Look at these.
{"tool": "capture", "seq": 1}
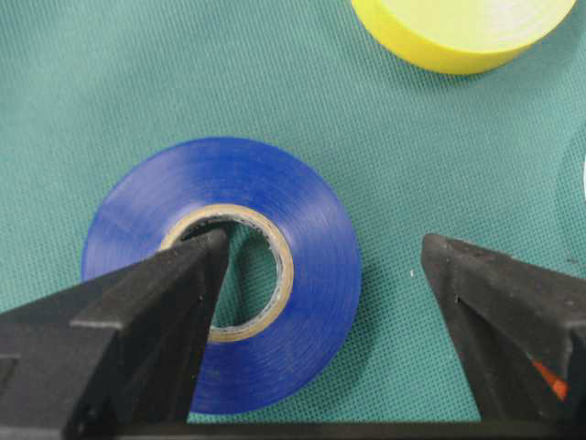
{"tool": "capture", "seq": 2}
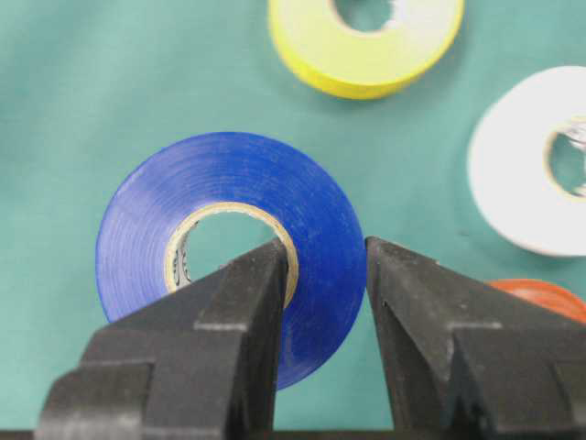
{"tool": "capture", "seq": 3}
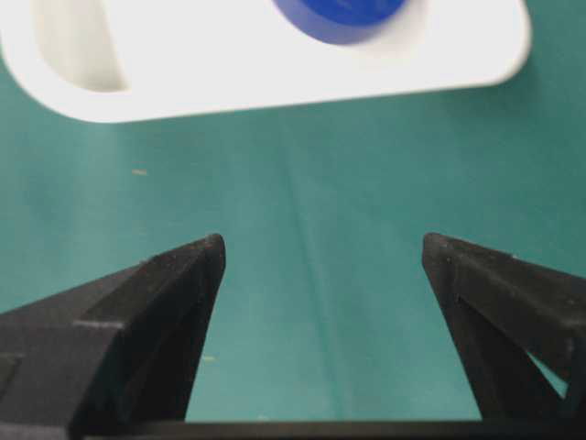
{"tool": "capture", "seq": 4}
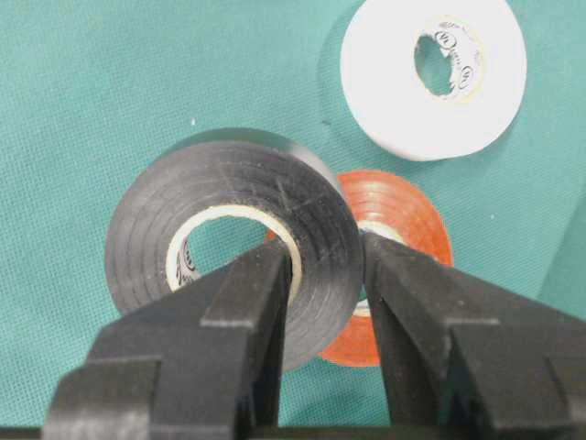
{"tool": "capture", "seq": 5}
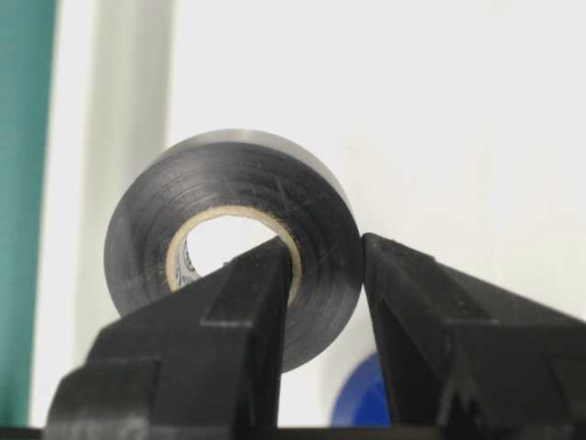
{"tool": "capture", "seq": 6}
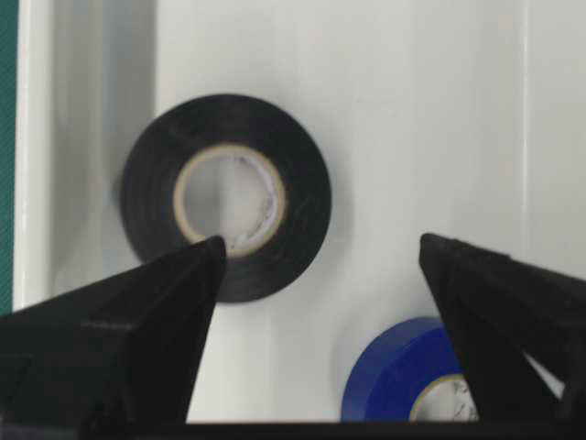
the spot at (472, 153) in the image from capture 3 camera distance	307 millimeters.
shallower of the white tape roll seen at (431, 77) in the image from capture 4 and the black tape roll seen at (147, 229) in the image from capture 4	The black tape roll.
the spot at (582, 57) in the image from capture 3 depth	343 millimeters.
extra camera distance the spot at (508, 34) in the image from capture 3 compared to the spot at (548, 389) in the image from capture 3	160 millimeters.
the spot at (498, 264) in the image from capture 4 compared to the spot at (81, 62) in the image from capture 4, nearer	The spot at (81, 62) in the image from capture 4.
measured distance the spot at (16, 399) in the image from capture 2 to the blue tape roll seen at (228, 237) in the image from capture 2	102 millimeters.
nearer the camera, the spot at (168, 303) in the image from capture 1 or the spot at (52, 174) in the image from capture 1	The spot at (168, 303) in the image from capture 1.
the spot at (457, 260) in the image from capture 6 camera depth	128 millimeters.
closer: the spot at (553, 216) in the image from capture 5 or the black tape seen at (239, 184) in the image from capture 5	The black tape seen at (239, 184) in the image from capture 5.
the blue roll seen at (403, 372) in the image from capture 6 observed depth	224 millimeters.
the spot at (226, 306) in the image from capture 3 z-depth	254 millimeters.
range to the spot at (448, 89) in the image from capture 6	252 millimeters.
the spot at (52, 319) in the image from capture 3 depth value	91 millimeters.
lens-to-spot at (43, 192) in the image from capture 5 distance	220 millimeters.
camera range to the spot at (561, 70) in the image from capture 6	250 millimeters.
